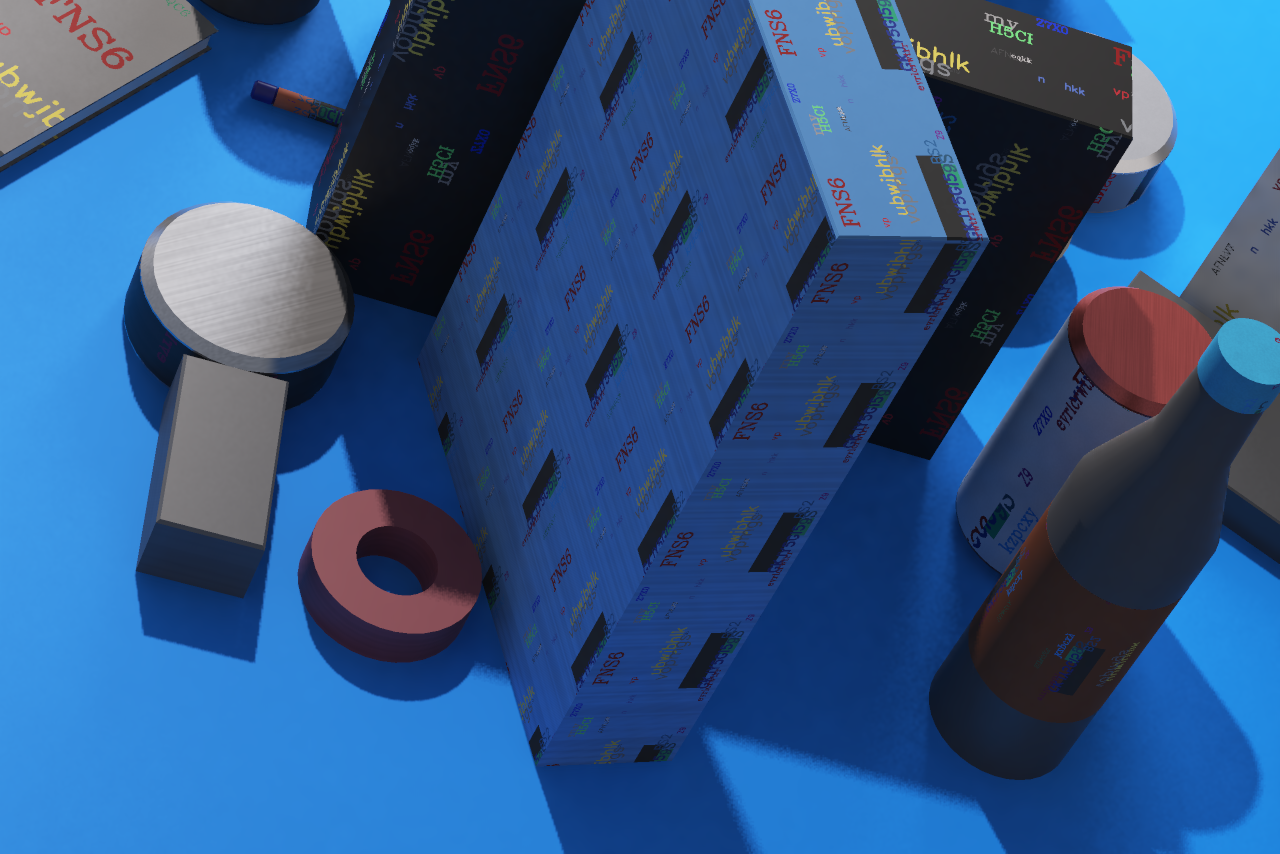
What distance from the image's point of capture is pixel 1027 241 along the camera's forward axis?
161.0cm

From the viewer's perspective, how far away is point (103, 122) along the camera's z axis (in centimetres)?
167.3

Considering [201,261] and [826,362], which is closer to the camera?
[826,362]

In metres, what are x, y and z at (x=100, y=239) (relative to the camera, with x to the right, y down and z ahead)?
(-0.211, -0.073, 1.634)

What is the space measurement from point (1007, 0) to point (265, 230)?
445 mm

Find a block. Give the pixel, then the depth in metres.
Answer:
(213, 477), 1.536 metres

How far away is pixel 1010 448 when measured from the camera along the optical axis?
1.650 m

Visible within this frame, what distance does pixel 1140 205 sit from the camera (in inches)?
72.95

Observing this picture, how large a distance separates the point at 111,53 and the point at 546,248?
0.247 metres

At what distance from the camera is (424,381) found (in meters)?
1.643

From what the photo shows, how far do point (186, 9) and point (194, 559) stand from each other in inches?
11.24

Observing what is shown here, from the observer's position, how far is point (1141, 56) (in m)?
1.917

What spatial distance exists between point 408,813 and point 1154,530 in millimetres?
289

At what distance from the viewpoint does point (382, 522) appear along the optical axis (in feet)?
5.143

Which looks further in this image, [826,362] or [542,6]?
[542,6]

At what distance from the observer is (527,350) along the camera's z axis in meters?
1.549

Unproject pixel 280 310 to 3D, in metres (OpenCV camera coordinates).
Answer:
(-0.138, -0.045, 1.595)

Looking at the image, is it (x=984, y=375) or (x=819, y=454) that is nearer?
(x=819, y=454)
